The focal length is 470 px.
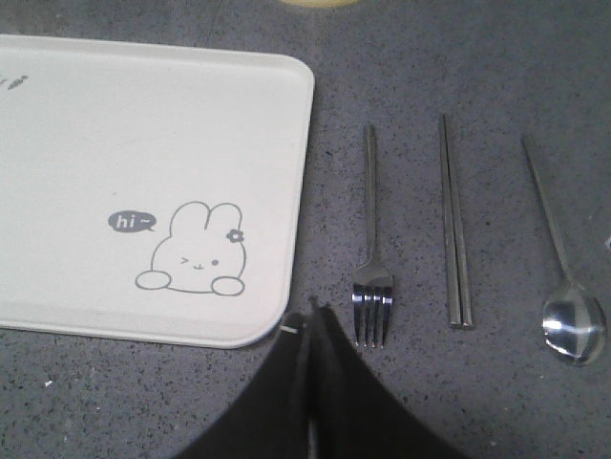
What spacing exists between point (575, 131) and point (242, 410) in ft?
1.30

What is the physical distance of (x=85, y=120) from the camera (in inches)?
14.74

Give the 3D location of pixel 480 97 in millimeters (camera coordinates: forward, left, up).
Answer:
(405, -152, 104)

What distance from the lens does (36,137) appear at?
361 mm

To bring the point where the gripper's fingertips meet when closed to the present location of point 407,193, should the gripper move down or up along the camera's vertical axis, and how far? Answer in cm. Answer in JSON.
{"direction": "up", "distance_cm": 5.0}

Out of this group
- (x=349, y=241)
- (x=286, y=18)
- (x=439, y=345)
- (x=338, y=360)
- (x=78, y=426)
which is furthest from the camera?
(x=286, y=18)

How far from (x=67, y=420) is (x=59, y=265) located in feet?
0.32

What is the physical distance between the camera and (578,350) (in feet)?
0.90

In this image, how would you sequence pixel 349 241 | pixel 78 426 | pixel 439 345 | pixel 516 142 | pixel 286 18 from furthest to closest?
pixel 286 18
pixel 516 142
pixel 349 241
pixel 439 345
pixel 78 426

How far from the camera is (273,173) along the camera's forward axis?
0.35 metres

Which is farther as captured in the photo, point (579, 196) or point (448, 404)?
point (579, 196)

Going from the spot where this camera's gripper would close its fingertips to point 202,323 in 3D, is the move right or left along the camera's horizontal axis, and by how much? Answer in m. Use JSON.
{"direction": "left", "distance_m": 0.062}

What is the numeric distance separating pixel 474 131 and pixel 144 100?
0.27 metres

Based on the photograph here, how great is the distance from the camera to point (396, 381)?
0.864ft

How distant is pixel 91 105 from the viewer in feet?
1.26

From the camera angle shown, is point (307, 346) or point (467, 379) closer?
point (307, 346)

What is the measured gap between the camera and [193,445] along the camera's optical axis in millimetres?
65

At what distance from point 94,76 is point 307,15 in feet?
0.69

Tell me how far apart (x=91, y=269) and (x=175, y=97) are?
0.17 m

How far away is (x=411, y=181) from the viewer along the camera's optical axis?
1.142 ft

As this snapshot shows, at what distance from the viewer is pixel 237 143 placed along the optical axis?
0.36m

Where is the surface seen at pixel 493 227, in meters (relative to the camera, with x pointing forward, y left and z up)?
(0.326, -0.131, -0.006)

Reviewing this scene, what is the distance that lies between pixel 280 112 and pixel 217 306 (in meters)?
0.18

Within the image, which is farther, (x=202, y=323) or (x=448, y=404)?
(x=202, y=323)

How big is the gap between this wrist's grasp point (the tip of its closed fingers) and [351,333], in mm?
169

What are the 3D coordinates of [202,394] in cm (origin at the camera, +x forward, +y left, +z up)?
(25.7, 5.4, -9.6)

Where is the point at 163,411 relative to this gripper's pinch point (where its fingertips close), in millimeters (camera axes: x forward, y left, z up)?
(136, 77, -71)
